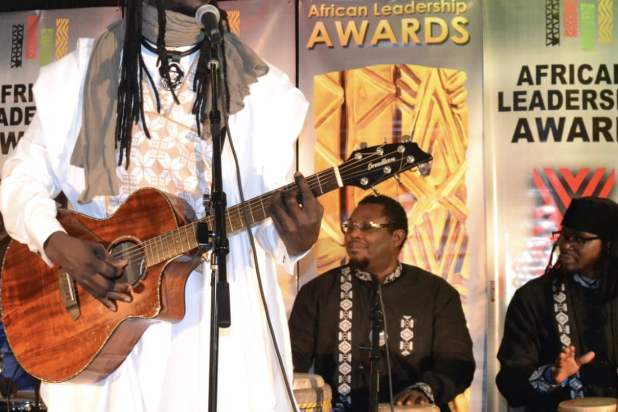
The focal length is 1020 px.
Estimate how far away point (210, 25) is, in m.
2.568
